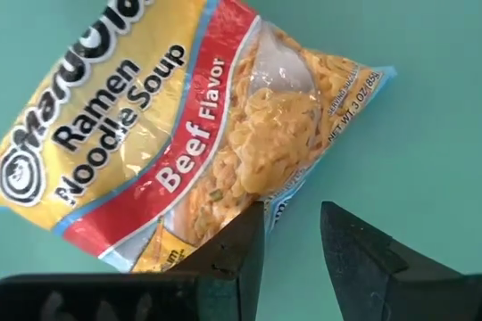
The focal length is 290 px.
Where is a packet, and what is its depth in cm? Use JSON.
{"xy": [186, 115], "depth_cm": 10.8}
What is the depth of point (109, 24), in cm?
10.5
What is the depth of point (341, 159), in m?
0.139
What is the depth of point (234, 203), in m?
0.102
